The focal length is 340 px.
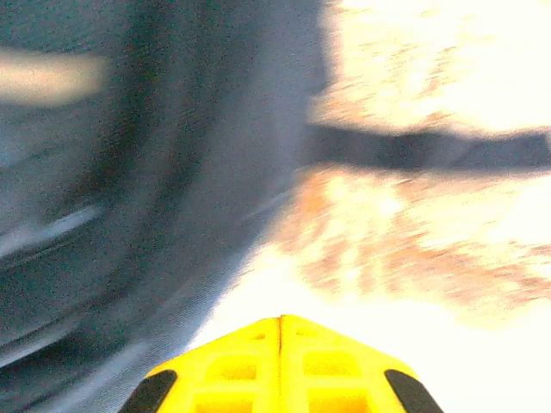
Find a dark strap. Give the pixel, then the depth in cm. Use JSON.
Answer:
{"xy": [430, 148], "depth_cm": 17.7}

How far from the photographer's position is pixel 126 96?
16.4 centimetres

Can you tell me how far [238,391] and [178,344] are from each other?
0.351 ft

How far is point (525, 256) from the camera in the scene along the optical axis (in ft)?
0.570

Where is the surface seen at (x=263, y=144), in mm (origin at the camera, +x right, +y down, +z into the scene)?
(-6, -31, 167)

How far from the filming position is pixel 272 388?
0.058 meters

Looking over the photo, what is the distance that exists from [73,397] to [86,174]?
3.82 inches

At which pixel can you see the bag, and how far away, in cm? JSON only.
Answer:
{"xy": [129, 215], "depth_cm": 15.9}

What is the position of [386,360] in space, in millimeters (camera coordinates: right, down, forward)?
(22, 31, 67)

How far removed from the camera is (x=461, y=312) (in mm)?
167

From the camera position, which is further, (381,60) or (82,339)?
(381,60)

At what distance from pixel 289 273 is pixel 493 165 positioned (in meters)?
0.124

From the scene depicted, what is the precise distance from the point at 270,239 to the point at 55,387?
111mm

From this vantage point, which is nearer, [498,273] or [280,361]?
[280,361]

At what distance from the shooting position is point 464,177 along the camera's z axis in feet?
0.578

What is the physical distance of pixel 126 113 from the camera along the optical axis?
0.534 ft

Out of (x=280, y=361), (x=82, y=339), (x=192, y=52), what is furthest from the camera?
(x=192, y=52)

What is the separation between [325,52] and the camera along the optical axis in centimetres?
17.9

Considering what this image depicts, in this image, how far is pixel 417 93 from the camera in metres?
0.180
